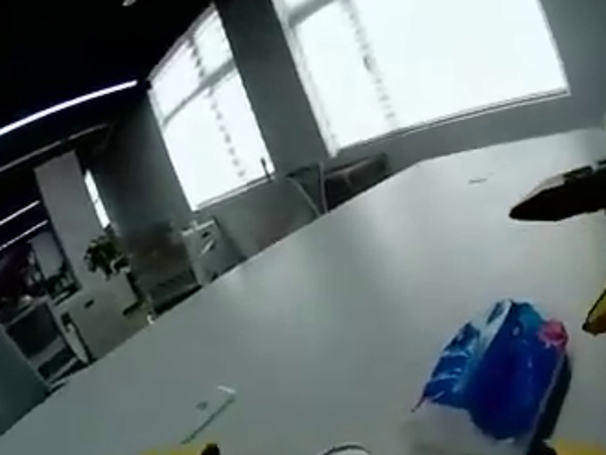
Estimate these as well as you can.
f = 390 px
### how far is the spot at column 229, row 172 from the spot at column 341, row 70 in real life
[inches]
~69.3 inches

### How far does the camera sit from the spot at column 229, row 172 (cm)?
~401.1 centimetres

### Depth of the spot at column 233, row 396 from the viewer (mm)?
~459 millimetres

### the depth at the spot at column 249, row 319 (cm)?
~69.9 centimetres

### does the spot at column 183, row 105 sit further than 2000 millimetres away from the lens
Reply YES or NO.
YES

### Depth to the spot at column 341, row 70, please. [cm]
~269.3 centimetres

